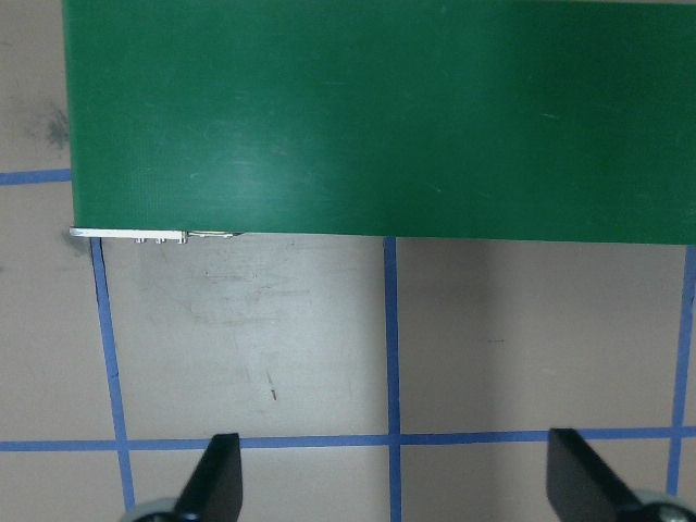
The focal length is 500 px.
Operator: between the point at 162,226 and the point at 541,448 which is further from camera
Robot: point at 541,448
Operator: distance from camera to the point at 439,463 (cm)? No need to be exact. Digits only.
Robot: 44
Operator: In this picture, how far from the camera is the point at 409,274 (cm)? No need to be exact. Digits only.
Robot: 41
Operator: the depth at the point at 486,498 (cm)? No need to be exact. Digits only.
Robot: 44
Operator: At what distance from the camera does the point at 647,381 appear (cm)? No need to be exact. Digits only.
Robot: 42
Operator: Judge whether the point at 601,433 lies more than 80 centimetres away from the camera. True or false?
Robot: False.
